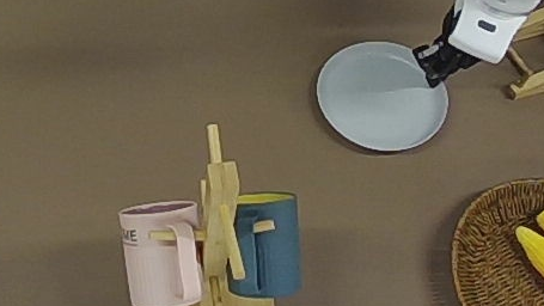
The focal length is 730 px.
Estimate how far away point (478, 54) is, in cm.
88.2
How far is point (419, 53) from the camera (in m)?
1.004
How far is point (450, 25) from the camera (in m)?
0.960
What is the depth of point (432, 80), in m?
1.072
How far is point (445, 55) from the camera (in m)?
0.995
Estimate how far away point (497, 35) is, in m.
0.879
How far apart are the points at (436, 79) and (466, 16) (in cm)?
19.2
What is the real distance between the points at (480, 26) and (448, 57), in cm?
12.6
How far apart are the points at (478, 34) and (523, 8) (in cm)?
5.7
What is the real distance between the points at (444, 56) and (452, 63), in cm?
2.4
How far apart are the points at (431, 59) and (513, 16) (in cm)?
14.8
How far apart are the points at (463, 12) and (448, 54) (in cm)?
11.2
